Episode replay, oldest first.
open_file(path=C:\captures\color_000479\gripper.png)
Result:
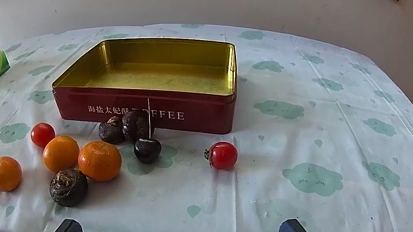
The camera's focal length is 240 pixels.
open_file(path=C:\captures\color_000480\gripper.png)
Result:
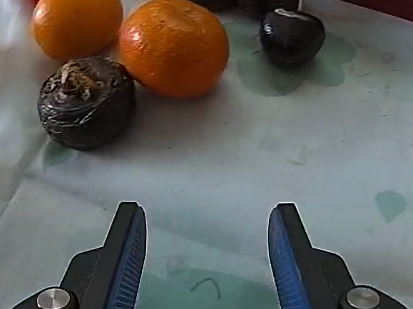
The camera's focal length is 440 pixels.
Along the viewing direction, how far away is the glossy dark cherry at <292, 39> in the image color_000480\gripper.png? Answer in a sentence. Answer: The range from the camera to the glossy dark cherry at <292, 39> in the image color_000480\gripper.png is 7 inches.
